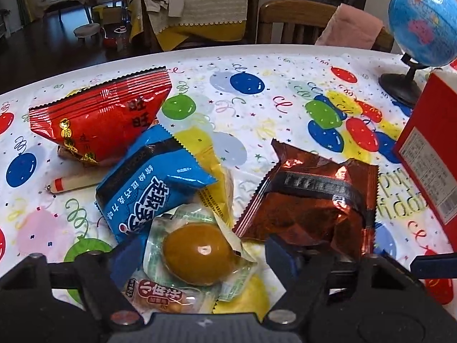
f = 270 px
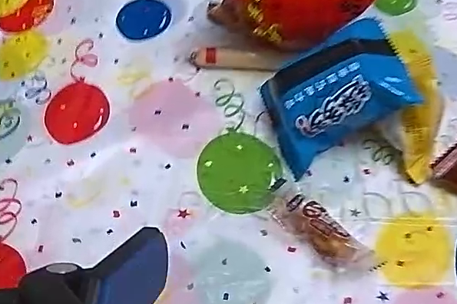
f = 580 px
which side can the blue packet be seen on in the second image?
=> right
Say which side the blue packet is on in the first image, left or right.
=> left
